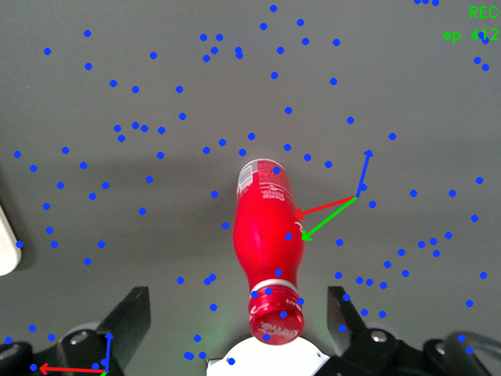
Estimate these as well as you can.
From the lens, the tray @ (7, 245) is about 33.6 cm away.
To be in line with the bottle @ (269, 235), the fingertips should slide 1.8 cm to the right.
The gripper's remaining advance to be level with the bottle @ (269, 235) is 3.0 cm.
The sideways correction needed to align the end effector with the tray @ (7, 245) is 26.9 cm to the left.
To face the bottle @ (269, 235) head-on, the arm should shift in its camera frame up.
